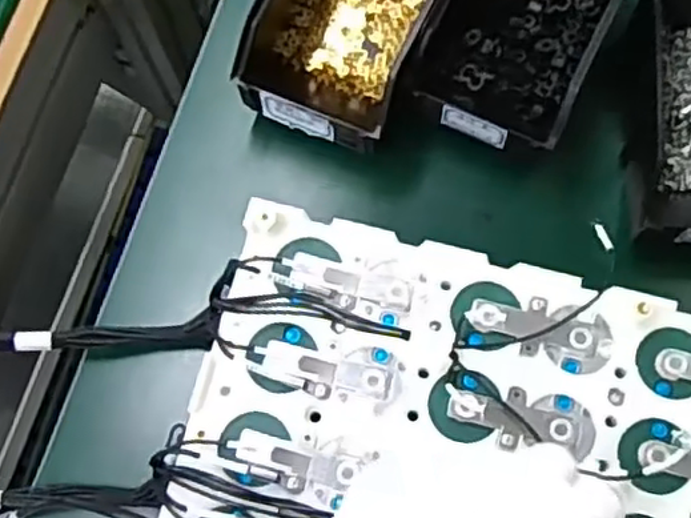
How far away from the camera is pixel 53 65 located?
0.57 meters

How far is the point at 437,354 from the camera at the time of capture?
14.14 inches

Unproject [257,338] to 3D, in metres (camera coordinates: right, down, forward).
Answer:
(-0.039, 0.037, 0.359)

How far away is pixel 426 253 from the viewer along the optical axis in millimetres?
366

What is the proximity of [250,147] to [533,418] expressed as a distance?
0.29 metres

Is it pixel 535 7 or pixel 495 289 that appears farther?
pixel 535 7

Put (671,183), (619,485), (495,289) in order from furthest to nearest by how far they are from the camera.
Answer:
(671,183) > (495,289) > (619,485)

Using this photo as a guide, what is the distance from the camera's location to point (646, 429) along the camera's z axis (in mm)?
344

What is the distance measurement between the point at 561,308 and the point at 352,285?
94 mm

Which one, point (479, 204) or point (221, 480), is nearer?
point (221, 480)

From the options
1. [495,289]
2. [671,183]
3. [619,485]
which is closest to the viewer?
[619,485]

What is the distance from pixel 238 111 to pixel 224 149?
28 mm

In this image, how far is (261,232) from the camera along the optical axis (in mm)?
371

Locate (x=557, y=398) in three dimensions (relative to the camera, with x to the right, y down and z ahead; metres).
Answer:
(0.093, 0.062, 0.348)

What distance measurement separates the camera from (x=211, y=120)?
553 mm

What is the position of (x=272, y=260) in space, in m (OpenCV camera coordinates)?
(-0.033, 0.001, 0.369)

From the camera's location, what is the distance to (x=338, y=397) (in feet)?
1.15

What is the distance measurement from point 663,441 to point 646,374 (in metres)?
0.03

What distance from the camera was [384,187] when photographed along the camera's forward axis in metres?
0.54

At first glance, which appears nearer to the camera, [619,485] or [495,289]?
[619,485]

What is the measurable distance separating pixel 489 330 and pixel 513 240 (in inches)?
7.36

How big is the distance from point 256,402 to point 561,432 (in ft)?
0.44

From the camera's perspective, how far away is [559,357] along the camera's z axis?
0.35 metres
